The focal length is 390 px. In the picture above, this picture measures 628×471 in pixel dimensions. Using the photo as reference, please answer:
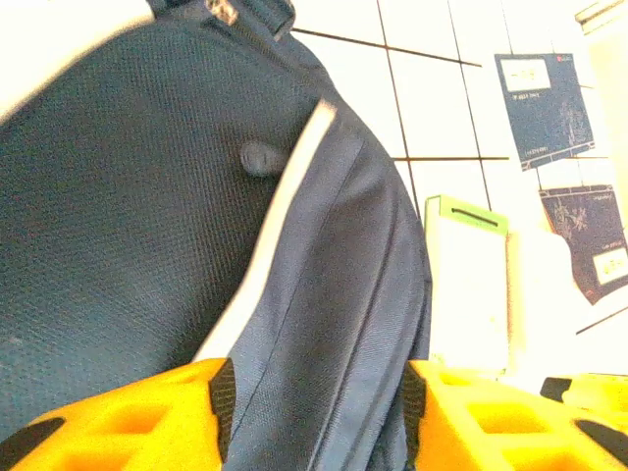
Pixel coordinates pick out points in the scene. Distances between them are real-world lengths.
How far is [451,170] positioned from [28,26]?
0.321m

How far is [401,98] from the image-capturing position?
0.336m

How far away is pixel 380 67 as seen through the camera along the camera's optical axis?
1.076 ft

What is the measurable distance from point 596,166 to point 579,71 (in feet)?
0.440

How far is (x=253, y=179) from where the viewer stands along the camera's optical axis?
229 millimetres

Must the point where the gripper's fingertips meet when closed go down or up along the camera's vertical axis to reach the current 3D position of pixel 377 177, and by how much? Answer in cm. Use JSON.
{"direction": "up", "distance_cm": 7.5}

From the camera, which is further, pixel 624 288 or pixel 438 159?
pixel 624 288

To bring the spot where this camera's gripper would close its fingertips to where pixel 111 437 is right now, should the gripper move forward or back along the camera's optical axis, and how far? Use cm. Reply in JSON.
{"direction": "back", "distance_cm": 3.4}

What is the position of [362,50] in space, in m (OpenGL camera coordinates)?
(0.042, 0.155, -0.320)

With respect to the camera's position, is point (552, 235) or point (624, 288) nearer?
point (552, 235)

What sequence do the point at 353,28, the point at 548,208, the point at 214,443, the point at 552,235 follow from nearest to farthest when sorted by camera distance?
1. the point at 214,443
2. the point at 353,28
3. the point at 552,235
4. the point at 548,208

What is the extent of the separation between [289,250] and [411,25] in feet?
0.865

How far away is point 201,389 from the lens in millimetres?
75

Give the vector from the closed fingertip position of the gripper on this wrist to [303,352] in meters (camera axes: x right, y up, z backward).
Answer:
(-0.006, -0.032, -0.130)

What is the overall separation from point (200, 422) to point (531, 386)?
1.201ft

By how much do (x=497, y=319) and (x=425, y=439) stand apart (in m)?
0.292

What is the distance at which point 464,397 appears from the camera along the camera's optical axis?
0.071m

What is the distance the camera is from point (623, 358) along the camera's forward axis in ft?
1.556

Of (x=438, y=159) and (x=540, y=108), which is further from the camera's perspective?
(x=540, y=108)

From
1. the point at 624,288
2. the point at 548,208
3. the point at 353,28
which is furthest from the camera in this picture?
the point at 624,288

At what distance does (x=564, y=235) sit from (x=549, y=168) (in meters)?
0.079

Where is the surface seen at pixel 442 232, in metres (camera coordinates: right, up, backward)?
(0.109, 0.005, -0.325)

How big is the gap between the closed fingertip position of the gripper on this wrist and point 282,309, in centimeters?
13.3

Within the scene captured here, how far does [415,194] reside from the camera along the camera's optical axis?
0.327 m

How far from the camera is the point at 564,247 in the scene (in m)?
0.381

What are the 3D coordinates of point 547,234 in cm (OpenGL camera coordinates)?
(22.8, 0.4, -37.3)

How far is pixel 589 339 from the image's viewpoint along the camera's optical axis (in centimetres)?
44.0
